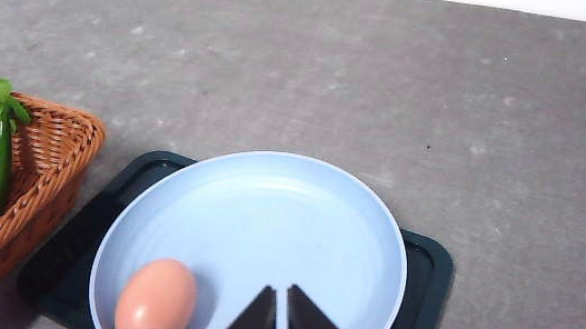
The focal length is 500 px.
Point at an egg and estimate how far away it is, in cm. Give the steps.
Position in the image: (157, 298)
Edges: (122, 290), (188, 323)
Apparent size = sqrt((188 - 122)^2 + (323 - 290)^2) = 74 px
Actual size ≈ 4.3 cm
Distance from the camera = focal length * actual size / apparent size = 500 * 4.3 / 74 = 29.1 cm
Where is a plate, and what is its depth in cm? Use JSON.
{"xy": [254, 220], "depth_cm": 37.2}
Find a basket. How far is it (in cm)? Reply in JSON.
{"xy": [53, 148], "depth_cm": 40.6}
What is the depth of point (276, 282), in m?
0.336
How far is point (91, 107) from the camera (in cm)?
50.2
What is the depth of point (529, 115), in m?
0.471
